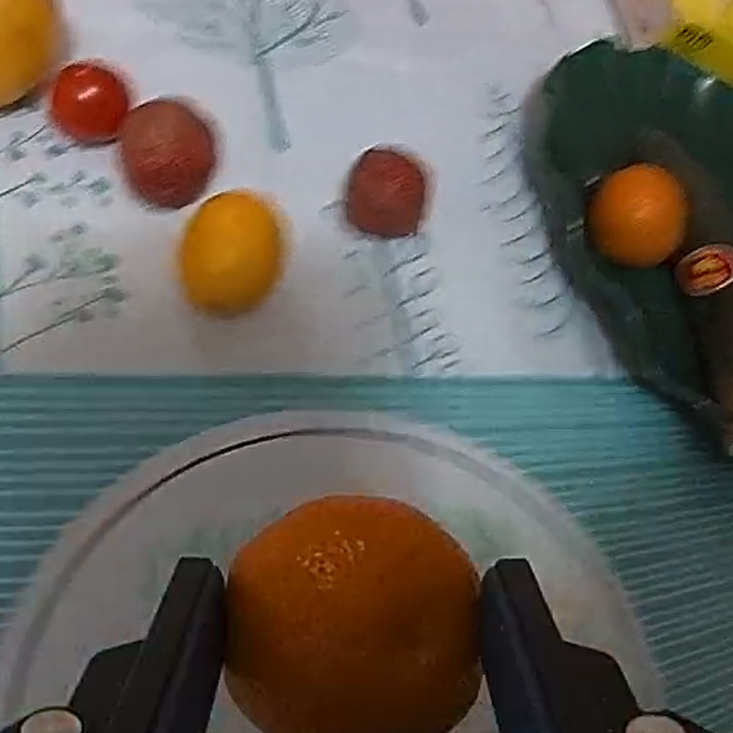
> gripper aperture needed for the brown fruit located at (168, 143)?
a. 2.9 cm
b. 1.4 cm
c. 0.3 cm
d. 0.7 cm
a
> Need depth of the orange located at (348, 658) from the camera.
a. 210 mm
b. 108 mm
b
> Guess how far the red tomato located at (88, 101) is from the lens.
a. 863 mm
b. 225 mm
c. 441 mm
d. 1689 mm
b
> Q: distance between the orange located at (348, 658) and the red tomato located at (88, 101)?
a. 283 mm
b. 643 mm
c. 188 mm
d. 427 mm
c
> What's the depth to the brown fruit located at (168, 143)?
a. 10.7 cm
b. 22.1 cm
b
